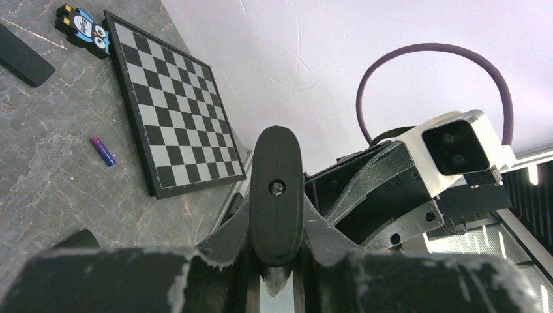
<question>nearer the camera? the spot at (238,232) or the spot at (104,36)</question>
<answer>The spot at (238,232).</answer>
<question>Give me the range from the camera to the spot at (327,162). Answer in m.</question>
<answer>Approximately 0.839 m.</answer>
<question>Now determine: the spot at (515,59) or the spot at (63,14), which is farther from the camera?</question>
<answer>The spot at (515,59).</answer>
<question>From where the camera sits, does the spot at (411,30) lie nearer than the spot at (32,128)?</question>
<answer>No.</answer>
